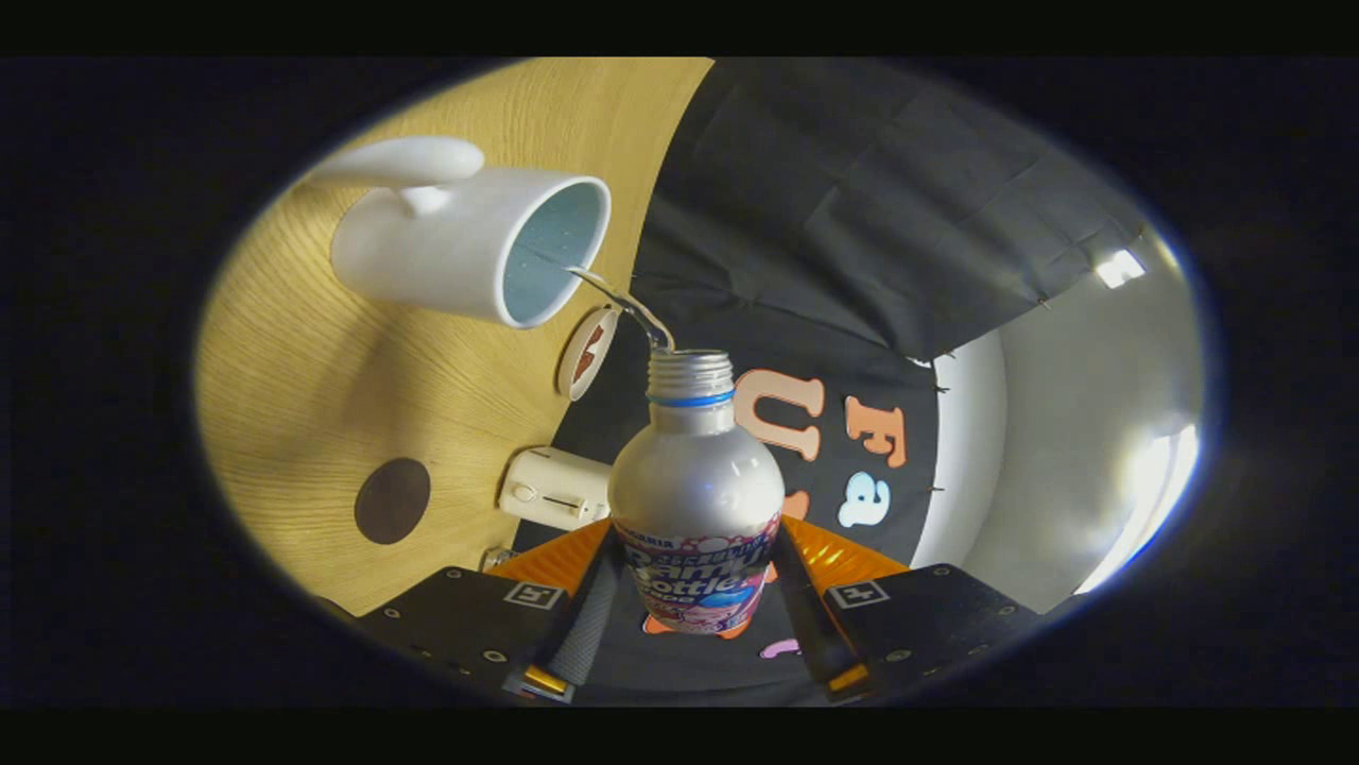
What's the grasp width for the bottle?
~0.061 m
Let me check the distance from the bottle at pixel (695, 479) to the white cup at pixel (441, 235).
~0.115 m
